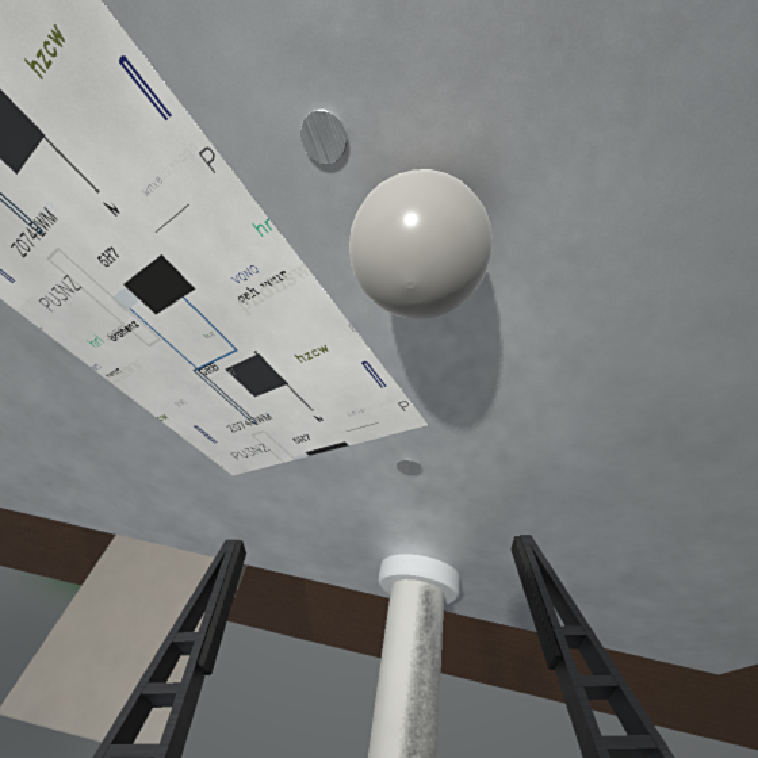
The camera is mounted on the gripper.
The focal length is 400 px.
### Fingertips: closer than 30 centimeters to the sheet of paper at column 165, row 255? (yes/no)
yes

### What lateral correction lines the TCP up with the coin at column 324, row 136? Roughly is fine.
It's 2 centimeters left.

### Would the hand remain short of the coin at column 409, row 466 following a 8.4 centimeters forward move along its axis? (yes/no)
yes

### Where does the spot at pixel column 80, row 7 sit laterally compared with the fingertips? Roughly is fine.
11 centimeters left, more or less.

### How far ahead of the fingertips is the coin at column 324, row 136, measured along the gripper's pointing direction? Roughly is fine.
It's 12 centimeters.

